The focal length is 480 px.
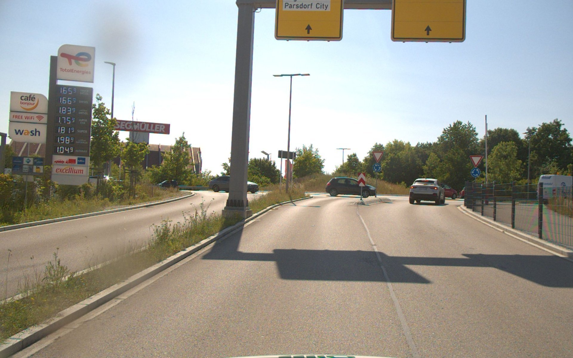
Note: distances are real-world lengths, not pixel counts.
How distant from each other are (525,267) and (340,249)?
3597mm

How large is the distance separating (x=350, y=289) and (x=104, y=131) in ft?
69.5

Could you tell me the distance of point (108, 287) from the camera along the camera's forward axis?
20.5 feet

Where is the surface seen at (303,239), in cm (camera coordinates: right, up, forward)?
(31, -148, 1181)

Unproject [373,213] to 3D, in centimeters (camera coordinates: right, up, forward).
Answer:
(345, -148, 2028)

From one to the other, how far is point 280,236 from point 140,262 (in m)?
5.15

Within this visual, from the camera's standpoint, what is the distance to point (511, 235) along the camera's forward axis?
13.0 meters

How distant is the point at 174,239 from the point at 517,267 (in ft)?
21.6

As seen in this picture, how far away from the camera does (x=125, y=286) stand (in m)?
6.46

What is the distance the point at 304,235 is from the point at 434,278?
5541 mm

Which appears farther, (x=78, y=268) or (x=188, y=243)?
(x=188, y=243)

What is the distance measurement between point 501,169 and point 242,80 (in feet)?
211

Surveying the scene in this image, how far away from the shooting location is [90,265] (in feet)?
26.2

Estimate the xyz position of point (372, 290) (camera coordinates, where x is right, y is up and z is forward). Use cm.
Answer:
(110, -148, 655)

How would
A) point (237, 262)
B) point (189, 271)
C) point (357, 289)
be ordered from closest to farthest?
point (357, 289), point (189, 271), point (237, 262)

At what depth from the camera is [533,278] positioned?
744 centimetres

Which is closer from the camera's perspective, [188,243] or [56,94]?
[188,243]

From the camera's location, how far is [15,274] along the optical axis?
23.0ft

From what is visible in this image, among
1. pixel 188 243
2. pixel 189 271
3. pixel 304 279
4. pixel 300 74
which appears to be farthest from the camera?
pixel 300 74

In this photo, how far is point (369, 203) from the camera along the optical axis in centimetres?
2734

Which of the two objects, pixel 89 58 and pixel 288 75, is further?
pixel 288 75

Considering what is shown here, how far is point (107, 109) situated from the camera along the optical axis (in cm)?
2525

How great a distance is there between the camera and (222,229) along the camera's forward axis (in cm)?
1273
